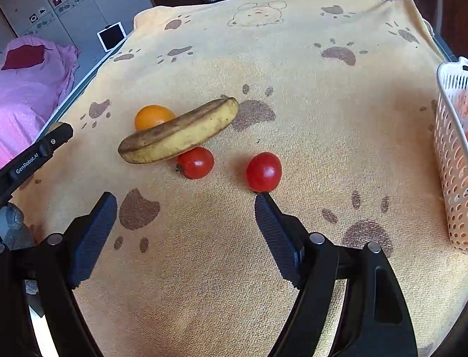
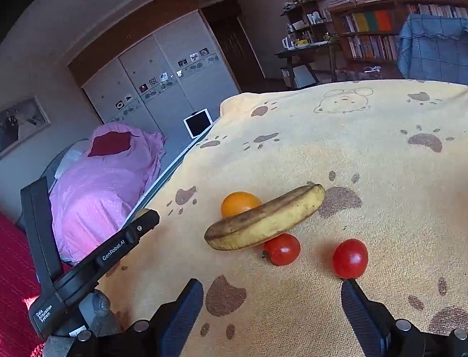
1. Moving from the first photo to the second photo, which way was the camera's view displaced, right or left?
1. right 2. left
2
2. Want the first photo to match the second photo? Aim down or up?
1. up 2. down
1
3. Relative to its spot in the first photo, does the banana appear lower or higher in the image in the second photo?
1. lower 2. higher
1
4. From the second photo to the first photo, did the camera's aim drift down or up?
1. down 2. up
1
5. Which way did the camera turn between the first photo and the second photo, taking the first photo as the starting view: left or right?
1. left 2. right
1
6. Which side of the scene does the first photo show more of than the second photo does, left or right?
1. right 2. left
1
